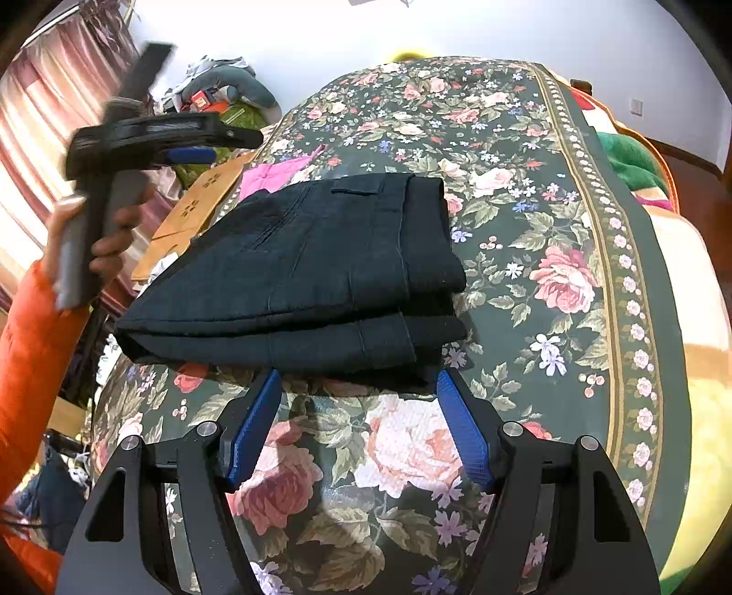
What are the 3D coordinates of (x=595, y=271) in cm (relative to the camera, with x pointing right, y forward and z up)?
(16.0, 14.0, 2.2)

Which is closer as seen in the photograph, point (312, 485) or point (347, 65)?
point (312, 485)

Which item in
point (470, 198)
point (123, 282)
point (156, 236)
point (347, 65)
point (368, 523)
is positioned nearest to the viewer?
point (368, 523)

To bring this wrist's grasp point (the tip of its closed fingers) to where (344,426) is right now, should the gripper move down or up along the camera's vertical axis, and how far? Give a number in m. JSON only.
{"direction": "down", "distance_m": 0.020}

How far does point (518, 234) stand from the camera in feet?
0.654

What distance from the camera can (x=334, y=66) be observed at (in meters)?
1.132

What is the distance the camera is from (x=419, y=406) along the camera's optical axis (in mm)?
131

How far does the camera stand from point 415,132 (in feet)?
1.186

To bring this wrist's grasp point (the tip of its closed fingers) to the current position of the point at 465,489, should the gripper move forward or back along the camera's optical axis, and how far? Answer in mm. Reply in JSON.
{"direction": "back", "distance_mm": 33}

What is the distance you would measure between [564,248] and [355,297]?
0.161 metres

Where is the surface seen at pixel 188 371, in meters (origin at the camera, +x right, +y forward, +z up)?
(-0.108, 0.154, -0.043)

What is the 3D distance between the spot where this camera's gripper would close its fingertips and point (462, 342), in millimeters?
69

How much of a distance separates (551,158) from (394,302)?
0.279 meters

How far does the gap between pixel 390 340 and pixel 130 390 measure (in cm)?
20.9

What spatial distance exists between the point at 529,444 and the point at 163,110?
2268mm

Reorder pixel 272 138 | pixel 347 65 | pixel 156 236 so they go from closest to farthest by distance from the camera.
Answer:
1. pixel 272 138
2. pixel 156 236
3. pixel 347 65

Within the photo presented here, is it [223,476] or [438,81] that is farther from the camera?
[438,81]

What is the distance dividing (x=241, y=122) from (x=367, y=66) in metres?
0.805

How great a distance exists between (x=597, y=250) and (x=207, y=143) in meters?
0.296

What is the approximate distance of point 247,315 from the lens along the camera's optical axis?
134 mm

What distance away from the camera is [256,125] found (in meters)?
1.449

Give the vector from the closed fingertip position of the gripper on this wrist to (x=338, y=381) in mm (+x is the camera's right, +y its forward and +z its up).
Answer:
(-11, 13, -3)

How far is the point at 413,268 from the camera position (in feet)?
0.429

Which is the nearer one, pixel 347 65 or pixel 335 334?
pixel 335 334

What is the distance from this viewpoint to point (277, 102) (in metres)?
1.405

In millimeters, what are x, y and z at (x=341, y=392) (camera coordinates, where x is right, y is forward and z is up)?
(-8, 137, -44)

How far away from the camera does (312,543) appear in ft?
0.278
